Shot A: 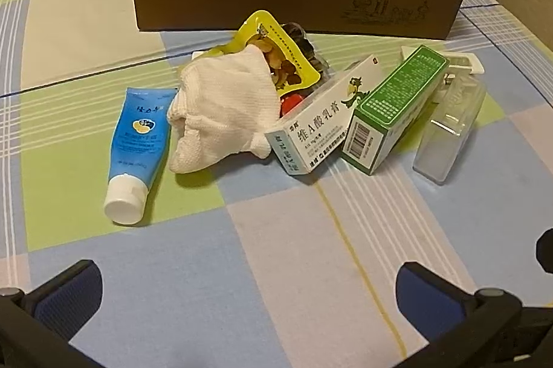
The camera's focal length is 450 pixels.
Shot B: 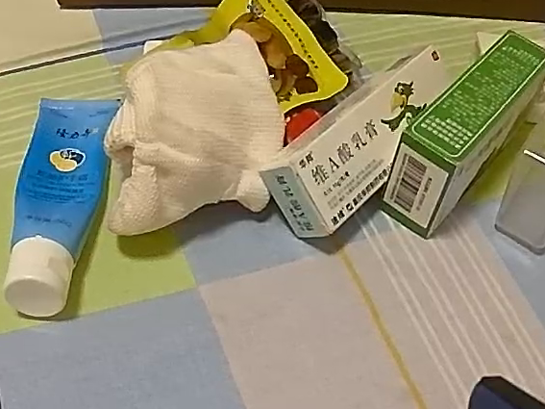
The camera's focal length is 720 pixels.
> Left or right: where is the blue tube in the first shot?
left
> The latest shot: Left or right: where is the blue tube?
left
